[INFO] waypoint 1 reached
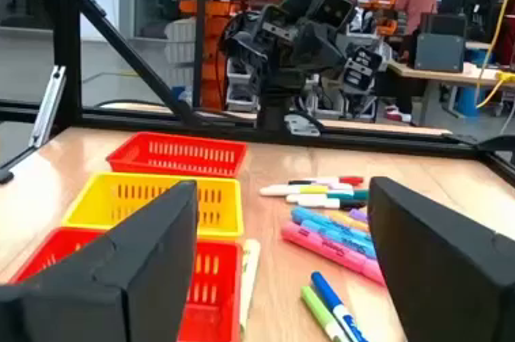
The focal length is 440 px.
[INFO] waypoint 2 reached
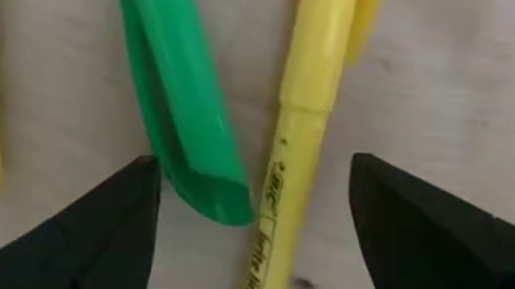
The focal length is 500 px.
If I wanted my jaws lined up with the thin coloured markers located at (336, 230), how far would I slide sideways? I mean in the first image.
0.090 m to the right
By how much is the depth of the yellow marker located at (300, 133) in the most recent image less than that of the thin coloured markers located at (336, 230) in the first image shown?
0.350 m
